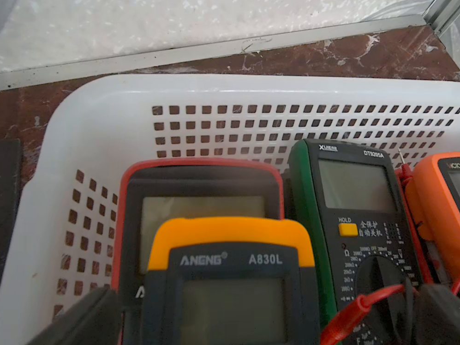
Query: How much do the fingers need to go left or right to get in line with the basket @ column 258, row 91?
Result: Roughly 0.6 centimetres left.
Query: I wonder which is closer to the gripper fingertips, the yellow multimeter @ column 231, row 312 or the green multimeter @ column 353, row 186.
Result: The yellow multimeter, it's closer.
Query: Lateral offset, tool tip to the red multimeter @ column 200, row 182?
Result: 3.5 centimetres left to line up with the red multimeter @ column 200, row 182.
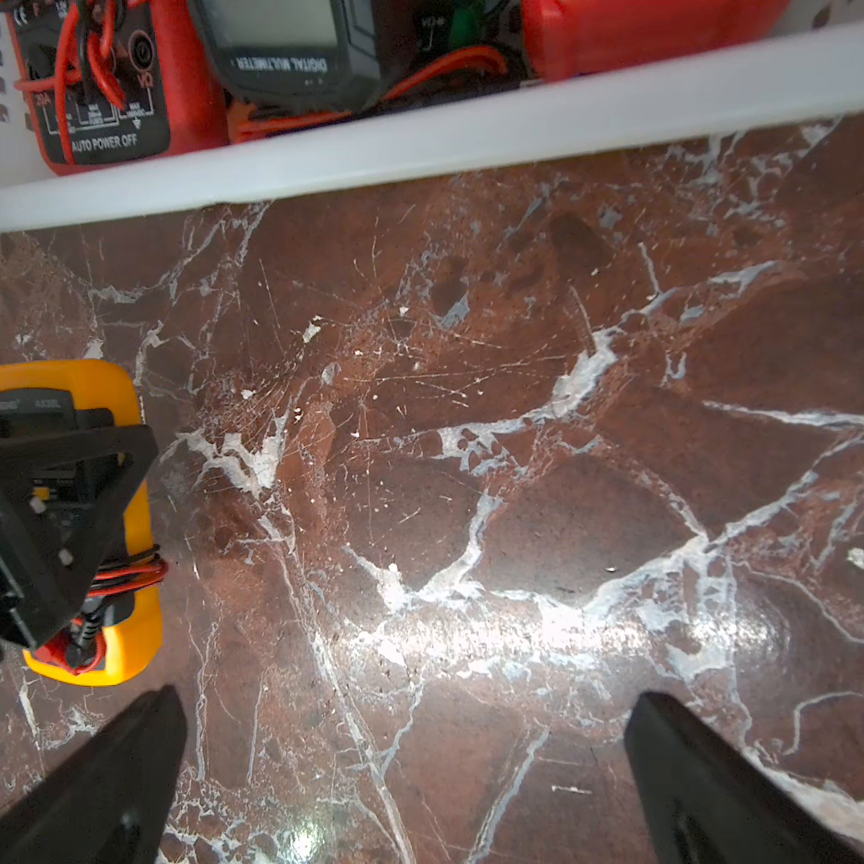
Query: How much do the fingers need to go left or right to get in line with the orange multimeter @ column 56, row 386?
Result: Roughly 14.8 centimetres left.
Query: Lateral offset, tool tip to the white perforated basket @ column 474, row 142?
Result: 1.5 centimetres right to line up with the white perforated basket @ column 474, row 142.
